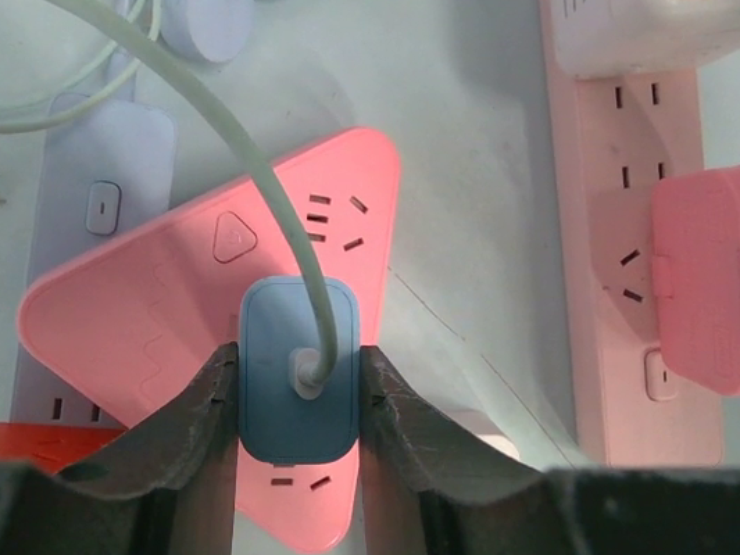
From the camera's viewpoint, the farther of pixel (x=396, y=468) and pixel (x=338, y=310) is pixel (x=338, y=310).
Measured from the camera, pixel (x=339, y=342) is 134 mm away.
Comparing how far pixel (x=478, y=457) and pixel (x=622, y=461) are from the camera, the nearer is pixel (x=478, y=457).
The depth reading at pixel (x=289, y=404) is 131 mm.
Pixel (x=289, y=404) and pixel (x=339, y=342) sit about 18 mm from each other.
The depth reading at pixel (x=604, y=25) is 178 mm.
